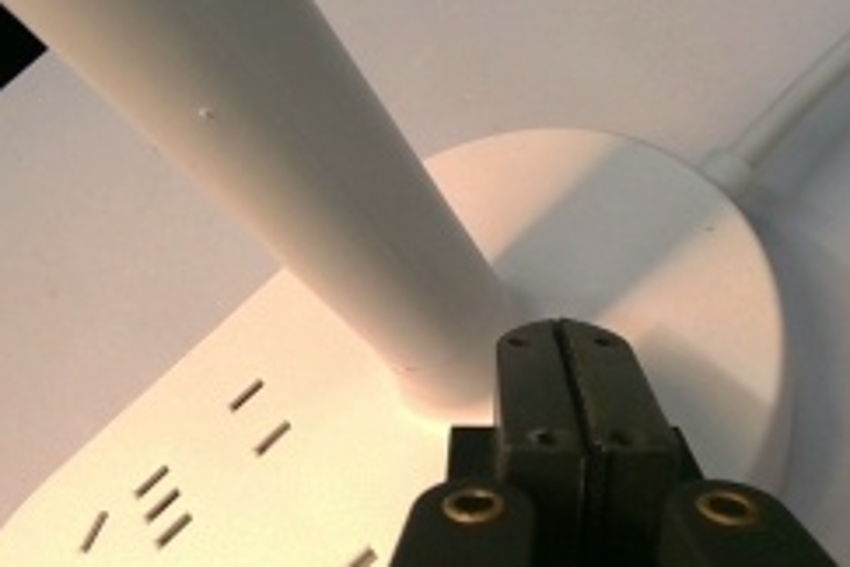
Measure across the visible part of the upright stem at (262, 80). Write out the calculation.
Actual span ≈ 2.0 cm
Edge pixels: (186, 162), (320, 19)
Apparent span = √((320 - 186)² + (162 - 19)²) = 196 px
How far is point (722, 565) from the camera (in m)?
0.061
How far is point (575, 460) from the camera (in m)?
0.073
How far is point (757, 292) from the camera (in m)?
0.117
